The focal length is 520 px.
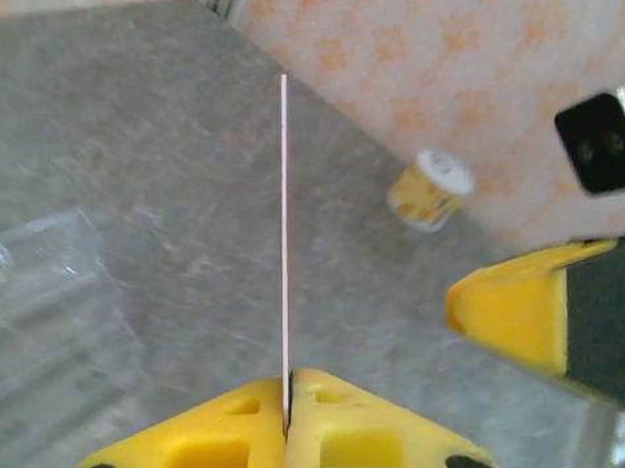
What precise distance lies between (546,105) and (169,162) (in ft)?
1.427

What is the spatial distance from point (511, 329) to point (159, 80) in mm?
510

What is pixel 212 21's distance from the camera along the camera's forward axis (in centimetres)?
73.0

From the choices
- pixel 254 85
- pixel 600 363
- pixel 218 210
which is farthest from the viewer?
pixel 254 85

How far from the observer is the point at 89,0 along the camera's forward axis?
0.618 metres

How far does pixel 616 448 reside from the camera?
0.476m

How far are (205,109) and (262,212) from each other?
0.158m

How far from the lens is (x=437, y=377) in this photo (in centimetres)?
46.1

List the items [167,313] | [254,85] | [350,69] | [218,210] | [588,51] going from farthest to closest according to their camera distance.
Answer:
[350,69], [254,85], [588,51], [218,210], [167,313]

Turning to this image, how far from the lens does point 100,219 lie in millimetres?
416

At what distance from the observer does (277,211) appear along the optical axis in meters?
0.517

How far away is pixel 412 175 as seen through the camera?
1.909ft

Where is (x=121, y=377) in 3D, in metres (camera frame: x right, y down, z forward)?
(-0.125, 0.094, 0.340)

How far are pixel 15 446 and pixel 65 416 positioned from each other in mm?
30

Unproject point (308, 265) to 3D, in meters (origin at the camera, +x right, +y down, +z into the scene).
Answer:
(-0.004, 0.029, 0.485)

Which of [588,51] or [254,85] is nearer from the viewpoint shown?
[588,51]

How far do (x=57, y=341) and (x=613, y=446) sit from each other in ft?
1.539

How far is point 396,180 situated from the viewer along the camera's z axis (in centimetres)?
64.8

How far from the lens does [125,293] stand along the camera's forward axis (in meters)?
0.383

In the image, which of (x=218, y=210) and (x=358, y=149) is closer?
(x=218, y=210)

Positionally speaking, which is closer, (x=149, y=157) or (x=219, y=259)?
(x=219, y=259)

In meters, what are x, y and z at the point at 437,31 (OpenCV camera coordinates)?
(0.156, -0.255, 0.647)

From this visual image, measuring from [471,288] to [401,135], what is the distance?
22.19 inches
